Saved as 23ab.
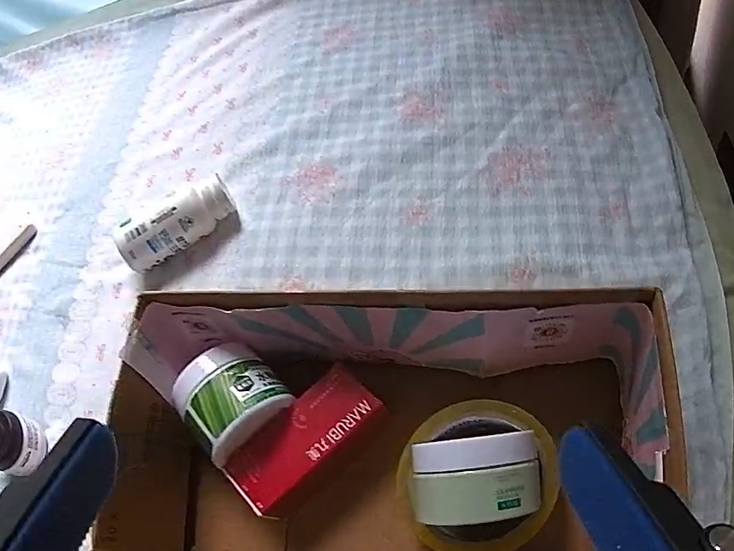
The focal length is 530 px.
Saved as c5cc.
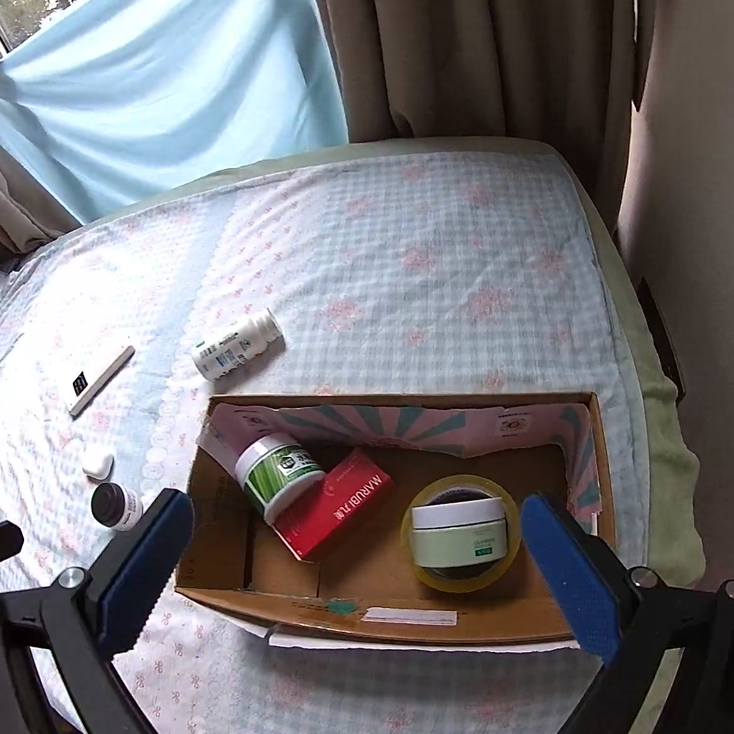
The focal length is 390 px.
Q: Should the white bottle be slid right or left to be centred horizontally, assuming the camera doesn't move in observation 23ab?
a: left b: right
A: b
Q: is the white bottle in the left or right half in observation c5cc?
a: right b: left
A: b
